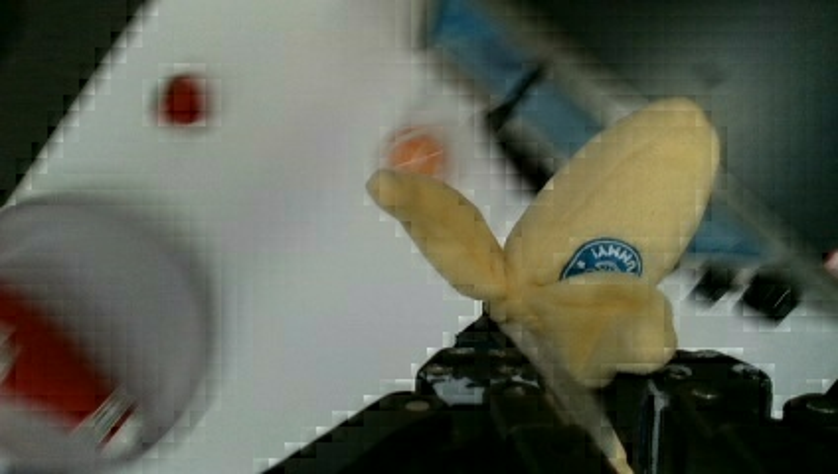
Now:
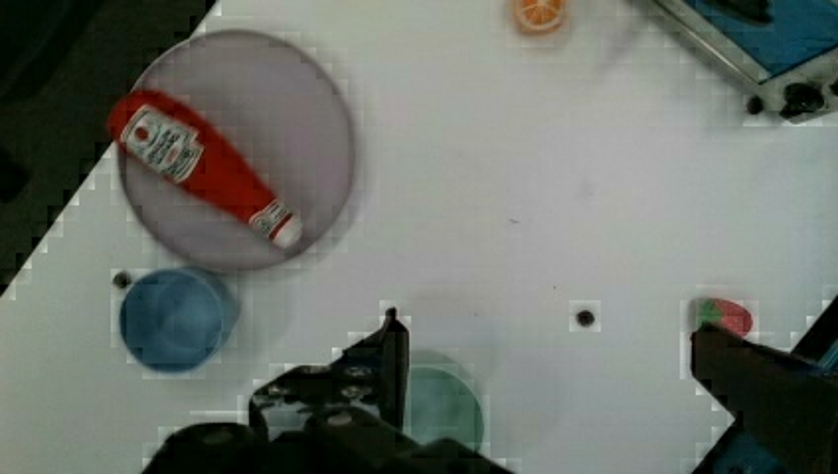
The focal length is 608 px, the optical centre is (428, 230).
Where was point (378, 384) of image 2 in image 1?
on the gripper
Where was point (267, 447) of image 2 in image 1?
on the gripper
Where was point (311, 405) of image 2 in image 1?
on the gripper
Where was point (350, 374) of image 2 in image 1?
on the gripper
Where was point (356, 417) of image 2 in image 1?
on the gripper
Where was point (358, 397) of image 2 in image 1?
on the gripper
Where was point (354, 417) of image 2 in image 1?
on the gripper
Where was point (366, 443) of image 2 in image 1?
on the gripper
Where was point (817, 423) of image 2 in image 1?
on the gripper
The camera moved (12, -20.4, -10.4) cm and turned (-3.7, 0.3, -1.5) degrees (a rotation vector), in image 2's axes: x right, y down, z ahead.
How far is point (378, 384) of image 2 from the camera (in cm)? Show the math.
Match in image 1: it moves with the camera, so can't triangulate
Depth ≈ 11.9 cm
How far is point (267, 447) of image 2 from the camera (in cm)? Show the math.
Match in image 1: it moves with the camera, so can't triangulate
Depth ≈ 10.1 cm
